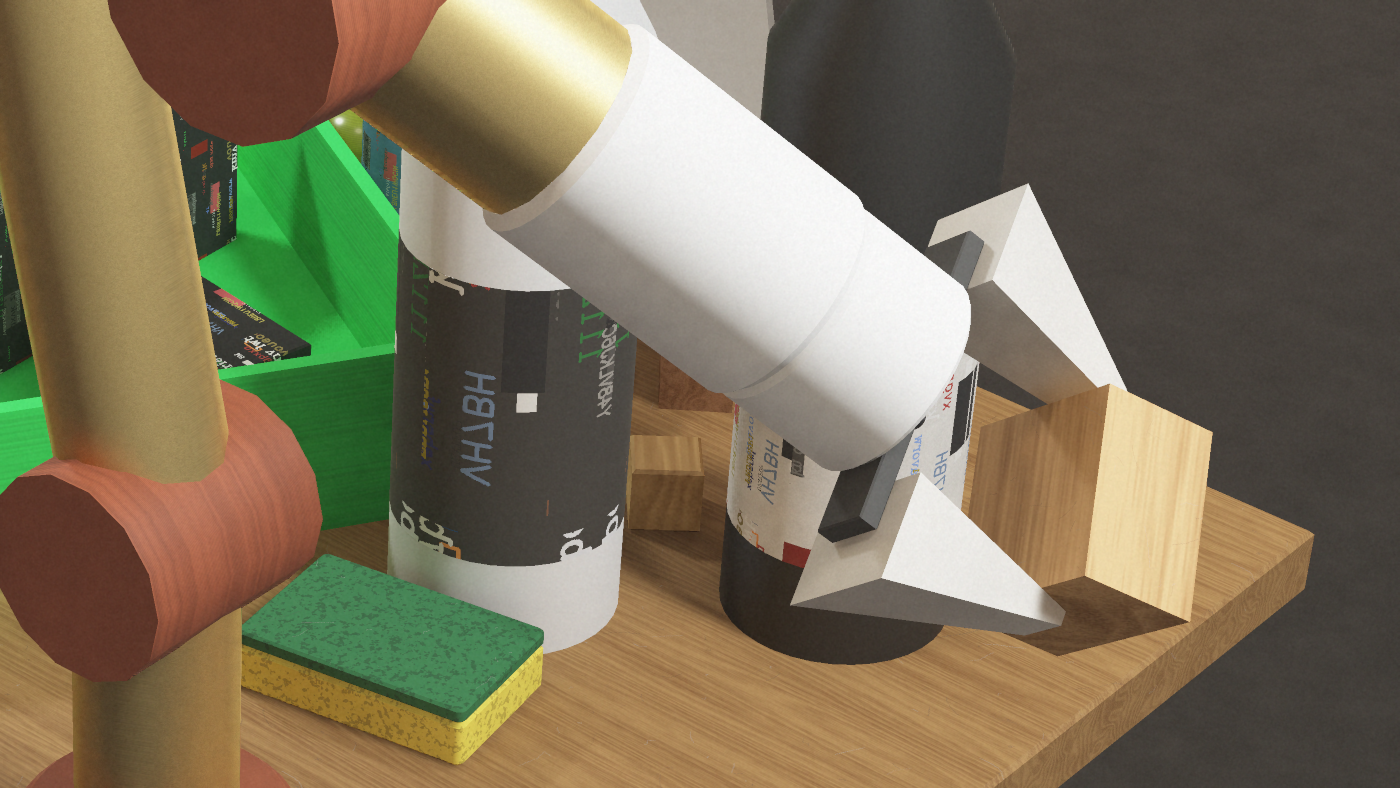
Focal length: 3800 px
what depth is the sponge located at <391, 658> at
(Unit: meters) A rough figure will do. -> That's 1.4 m.
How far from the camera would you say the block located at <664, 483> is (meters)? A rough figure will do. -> I'd say 1.5 m.
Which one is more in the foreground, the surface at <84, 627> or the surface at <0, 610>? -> The surface at <84, 627> is in front.
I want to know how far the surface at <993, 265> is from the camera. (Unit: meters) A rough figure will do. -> Somewhere near 1.0 m.
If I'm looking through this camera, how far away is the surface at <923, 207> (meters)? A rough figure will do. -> 1.3 m, roughly.
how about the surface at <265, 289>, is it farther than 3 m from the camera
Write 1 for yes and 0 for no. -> 0
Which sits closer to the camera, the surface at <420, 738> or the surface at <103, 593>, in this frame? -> The surface at <103, 593>, by the look of it.
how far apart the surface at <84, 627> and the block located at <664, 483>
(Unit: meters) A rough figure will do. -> Best guess: 0.3 m.
